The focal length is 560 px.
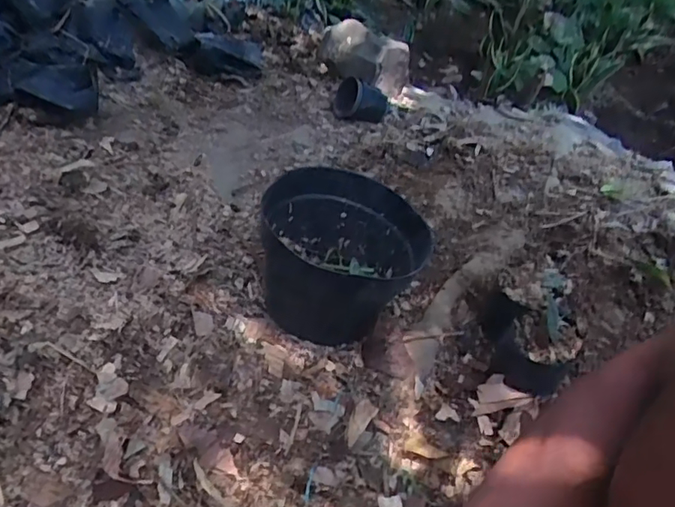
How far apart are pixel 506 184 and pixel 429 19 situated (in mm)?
1531

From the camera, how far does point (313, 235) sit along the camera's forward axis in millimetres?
825

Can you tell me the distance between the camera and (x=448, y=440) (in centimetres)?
67.7

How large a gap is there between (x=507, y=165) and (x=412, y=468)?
816 mm

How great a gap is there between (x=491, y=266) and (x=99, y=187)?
65.7cm

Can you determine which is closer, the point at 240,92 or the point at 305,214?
the point at 305,214

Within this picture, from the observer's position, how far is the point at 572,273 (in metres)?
0.940

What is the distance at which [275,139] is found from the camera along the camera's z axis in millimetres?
1223

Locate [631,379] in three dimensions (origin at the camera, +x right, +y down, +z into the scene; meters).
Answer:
(0.220, 0.094, 0.416)

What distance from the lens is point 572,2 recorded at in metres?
2.505

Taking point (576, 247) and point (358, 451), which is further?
point (576, 247)

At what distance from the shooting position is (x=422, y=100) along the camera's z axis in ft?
4.722

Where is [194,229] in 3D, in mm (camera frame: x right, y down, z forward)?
(-224, -38, 872)

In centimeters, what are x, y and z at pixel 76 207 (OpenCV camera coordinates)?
(-38.7, -6.8, 82.6)

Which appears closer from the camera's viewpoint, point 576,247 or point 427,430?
point 427,430

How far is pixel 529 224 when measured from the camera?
109.2 centimetres

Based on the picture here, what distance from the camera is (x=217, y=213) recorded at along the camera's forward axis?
94.3 cm

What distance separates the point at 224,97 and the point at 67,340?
991 mm

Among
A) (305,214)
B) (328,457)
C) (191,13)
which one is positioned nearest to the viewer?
(328,457)

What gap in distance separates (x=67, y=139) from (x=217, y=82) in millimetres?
502

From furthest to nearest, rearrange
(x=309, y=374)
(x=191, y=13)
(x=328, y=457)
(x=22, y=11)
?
(x=191, y=13)
(x=22, y=11)
(x=309, y=374)
(x=328, y=457)

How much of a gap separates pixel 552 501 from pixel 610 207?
858 millimetres

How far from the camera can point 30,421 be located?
0.526m
